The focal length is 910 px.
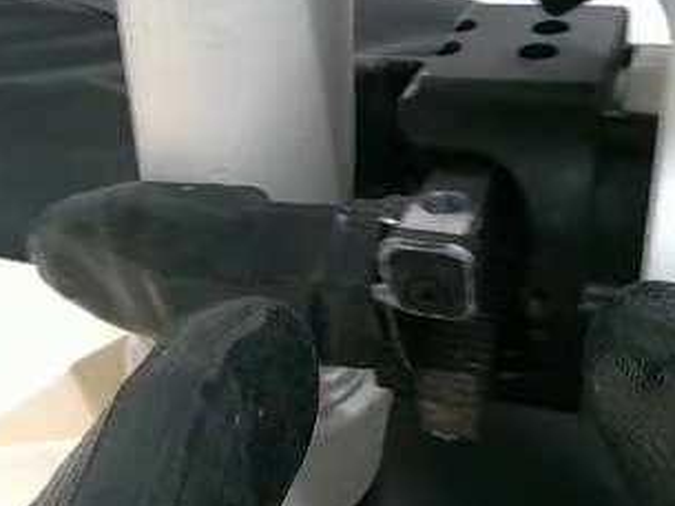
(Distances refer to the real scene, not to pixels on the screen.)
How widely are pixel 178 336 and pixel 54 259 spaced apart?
50 mm

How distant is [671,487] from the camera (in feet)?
0.270

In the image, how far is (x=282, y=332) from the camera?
0.105 meters

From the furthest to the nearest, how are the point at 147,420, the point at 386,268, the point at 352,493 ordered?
the point at 352,493 → the point at 386,268 → the point at 147,420

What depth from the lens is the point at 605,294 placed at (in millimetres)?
108

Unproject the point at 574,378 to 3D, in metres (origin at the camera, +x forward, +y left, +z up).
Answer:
(0.115, -0.031, -0.017)

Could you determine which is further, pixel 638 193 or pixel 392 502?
pixel 392 502

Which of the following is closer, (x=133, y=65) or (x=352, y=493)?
(x=133, y=65)

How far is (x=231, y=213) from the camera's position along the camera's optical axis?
118 mm

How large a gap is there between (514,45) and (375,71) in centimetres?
2.4

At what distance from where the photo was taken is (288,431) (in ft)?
0.346

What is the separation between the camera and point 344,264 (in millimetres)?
106

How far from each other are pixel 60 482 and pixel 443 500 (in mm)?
128

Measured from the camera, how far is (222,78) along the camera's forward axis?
0.397 ft

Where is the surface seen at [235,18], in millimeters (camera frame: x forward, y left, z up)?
(118, 13, 31)

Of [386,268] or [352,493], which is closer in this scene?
[386,268]

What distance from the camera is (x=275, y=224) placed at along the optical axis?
0.369 feet

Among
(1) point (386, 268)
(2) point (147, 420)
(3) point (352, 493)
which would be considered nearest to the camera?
(2) point (147, 420)

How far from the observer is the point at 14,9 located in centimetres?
35.2

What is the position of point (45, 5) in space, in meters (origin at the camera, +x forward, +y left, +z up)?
(0.356, 0.115, 0.097)

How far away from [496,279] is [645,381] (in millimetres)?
24

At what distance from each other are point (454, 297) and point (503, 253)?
1.4cm
